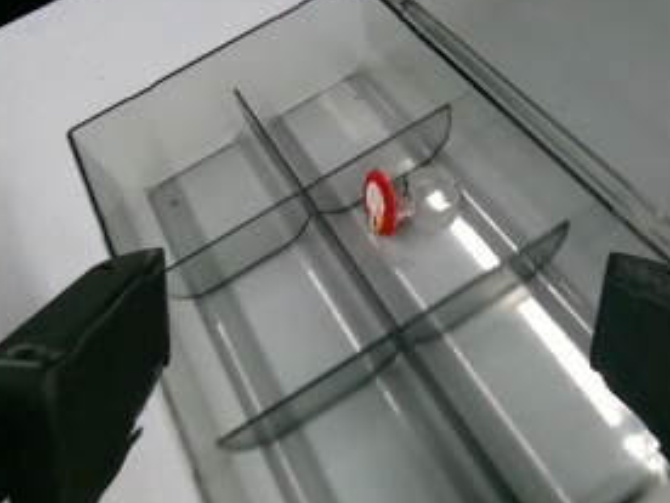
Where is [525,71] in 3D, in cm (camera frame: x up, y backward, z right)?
(7.4, -21.4, 7.8)

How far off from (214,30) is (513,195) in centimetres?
17.8

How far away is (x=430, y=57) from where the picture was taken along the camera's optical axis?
181 millimetres

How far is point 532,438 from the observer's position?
153mm

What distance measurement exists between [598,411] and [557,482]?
0.077 ft

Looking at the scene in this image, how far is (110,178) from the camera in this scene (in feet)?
0.669

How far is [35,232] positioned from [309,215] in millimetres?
128

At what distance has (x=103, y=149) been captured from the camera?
19.7 cm

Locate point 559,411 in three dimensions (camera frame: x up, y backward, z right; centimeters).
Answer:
(-4.6, -15.5, 6.5)

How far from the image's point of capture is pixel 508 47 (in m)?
0.222

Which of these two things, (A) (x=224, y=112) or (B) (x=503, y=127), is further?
(A) (x=224, y=112)

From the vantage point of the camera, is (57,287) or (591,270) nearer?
(591,270)

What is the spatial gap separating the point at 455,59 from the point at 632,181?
0.075 m

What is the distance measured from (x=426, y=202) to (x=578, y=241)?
2.16 inches

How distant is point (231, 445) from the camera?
0.170 meters

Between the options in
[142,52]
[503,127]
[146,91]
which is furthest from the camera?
[142,52]

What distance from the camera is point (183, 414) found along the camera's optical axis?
0.180 m

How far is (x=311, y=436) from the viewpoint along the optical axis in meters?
0.167

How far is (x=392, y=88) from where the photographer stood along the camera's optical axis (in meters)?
0.224

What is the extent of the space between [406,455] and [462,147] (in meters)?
0.111

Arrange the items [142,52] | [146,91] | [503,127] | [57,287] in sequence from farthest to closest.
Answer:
[142,52] > [57,287] > [146,91] > [503,127]

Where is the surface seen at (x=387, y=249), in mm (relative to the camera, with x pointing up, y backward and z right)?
(1, -189, 19)

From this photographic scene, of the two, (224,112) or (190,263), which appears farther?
(224,112)
